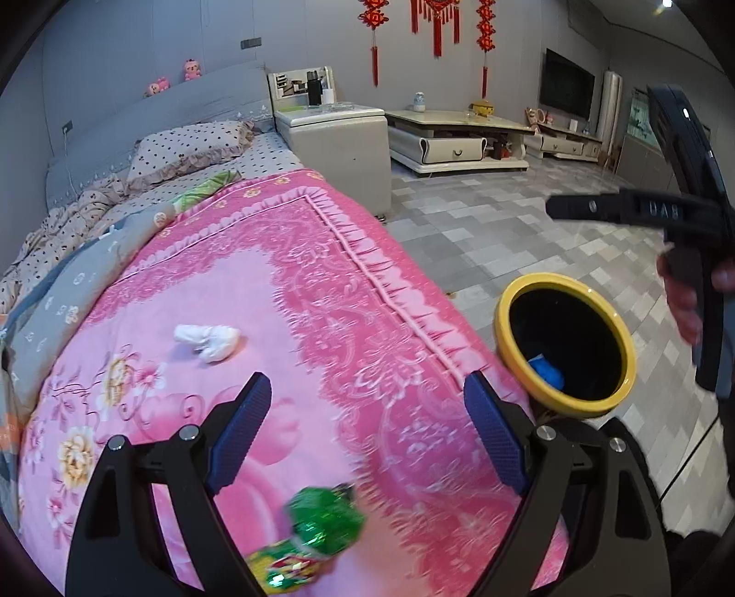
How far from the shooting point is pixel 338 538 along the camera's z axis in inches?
5.31

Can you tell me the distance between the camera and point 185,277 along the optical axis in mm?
431

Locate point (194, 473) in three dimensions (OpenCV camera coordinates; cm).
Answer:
(-4.5, 4.5, 5.2)

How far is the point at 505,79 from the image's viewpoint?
7.097ft

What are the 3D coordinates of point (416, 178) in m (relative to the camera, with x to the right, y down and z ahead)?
(0.358, -0.893, 1.963)

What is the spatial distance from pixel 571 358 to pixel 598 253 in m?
1.339

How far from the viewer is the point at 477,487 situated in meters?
0.167

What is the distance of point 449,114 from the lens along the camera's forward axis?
2060 millimetres

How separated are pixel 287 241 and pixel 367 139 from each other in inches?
37.52

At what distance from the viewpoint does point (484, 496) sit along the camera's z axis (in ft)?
0.523

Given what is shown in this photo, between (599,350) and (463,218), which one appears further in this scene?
(463,218)

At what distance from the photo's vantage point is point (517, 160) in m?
2.201

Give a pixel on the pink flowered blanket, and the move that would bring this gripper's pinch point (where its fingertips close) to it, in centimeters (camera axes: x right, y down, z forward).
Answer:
[294, 285], offset (-10.1, -5.2, 24.5)

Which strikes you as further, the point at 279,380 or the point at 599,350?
the point at 599,350

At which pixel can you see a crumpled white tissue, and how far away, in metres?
(209,340), 0.297 metres

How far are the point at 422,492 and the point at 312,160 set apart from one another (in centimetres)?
125.0

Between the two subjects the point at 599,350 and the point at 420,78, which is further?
the point at 420,78

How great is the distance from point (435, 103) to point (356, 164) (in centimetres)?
173.7

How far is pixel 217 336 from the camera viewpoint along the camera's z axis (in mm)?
297

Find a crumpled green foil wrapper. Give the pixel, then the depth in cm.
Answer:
[324,519], 14.1 cm
